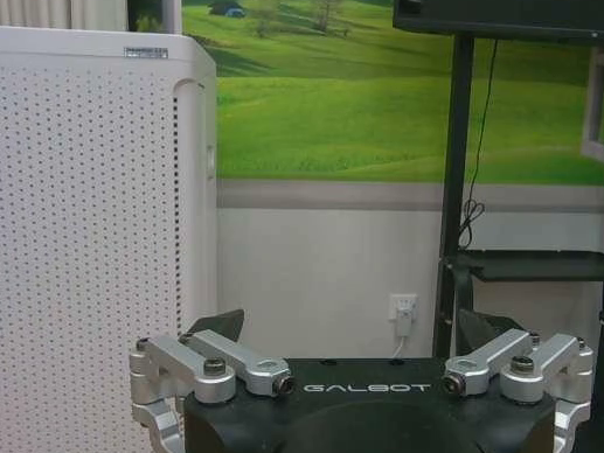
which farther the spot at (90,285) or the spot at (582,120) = spot at (582,120)
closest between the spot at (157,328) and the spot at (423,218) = spot at (157,328)
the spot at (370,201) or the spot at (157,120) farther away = spot at (370,201)
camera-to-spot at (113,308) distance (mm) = 851
